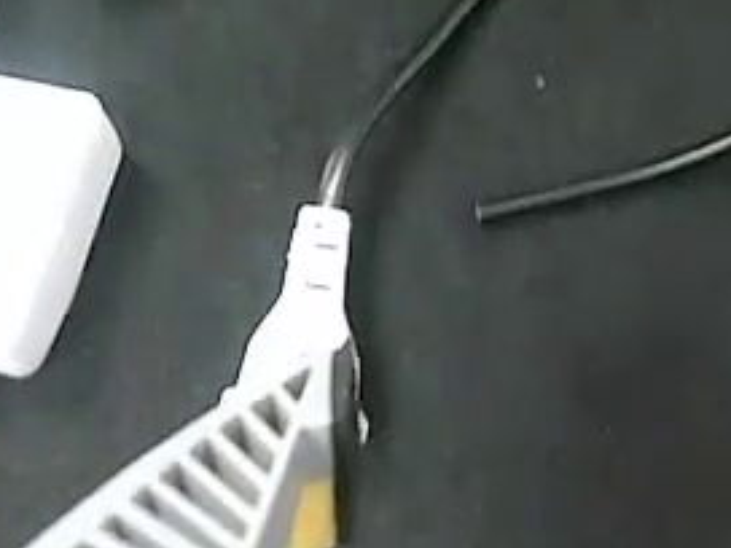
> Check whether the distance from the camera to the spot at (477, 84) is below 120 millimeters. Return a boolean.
false
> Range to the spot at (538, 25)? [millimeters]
Close to 252 millimeters.
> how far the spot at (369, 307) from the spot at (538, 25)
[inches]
Around 3 inches.
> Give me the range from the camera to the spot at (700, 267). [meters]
Around 0.23 meters.
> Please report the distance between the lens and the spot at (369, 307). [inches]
Roughly 9 inches.
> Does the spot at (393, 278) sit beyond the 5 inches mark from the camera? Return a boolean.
true
